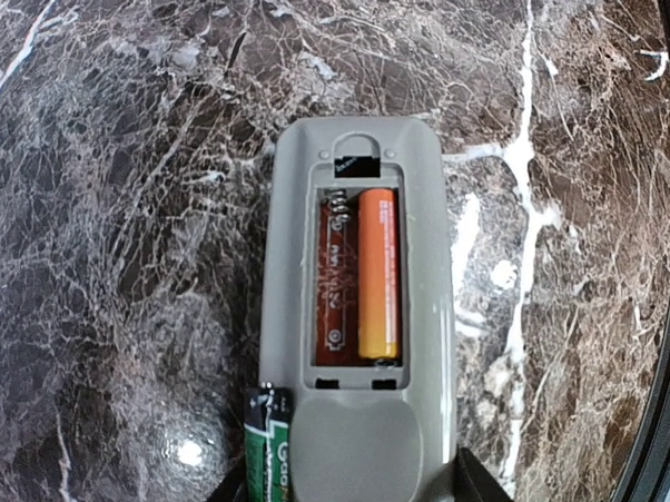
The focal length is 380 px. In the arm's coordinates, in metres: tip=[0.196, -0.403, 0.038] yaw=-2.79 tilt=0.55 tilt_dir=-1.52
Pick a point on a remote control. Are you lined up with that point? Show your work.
Remote control: pixel (356, 446)
Where the gripper would land: (356, 470)
Error right in the image ≈ -0.003 m
Error up in the image ≈ 0.015 m
Image right, in the arm's axes = (cos(yaw), sin(yaw)) = (cos(-2.79), sin(-2.79)) = (-0.939, -0.344)
Image up, in the arm's axes = (-sin(yaw), cos(yaw)) = (0.344, -0.939)
Move = error right × image right + error up × image up = -0.003 × (-0.939, -0.344) + 0.015 × (0.344, -0.939) = (0.008, -0.013) m
Target = tip + move = (0.196, -0.403) + (0.008, -0.013) = (0.204, -0.416) m
Distance to move = √(0.008² + (-0.013)²) = 0.015 m
Lined up (within 0.02 m)? 0.015 < 0.02, so yes
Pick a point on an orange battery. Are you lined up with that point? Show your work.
Orange battery: pixel (378, 274)
Where the gripper would land: (356, 470)
Error right in the image ≈ 0.003 m
Error up in the image ≈ 0.051 m
Image right, in the arm's axes = (cos(yaw), sin(yaw)) = (cos(-2.79), sin(-2.79)) = (-0.939, -0.344)
Image up, in the arm's axes = (-sin(yaw), cos(yaw)) = (0.344, -0.939)
Move = error right × image right + error up × image up = 0.003 × (-0.939, -0.344) + 0.051 × (0.344, -0.939) = (0.015, -0.049) m
Target = tip + move = (0.196, -0.403) + (0.015, -0.049) = (0.211, -0.452) m
Distance to move = √(0.015² + (-0.049)²) = 0.051 m
Lined up (within 0.02 m)? 0.051 ≥ 0.02, so no
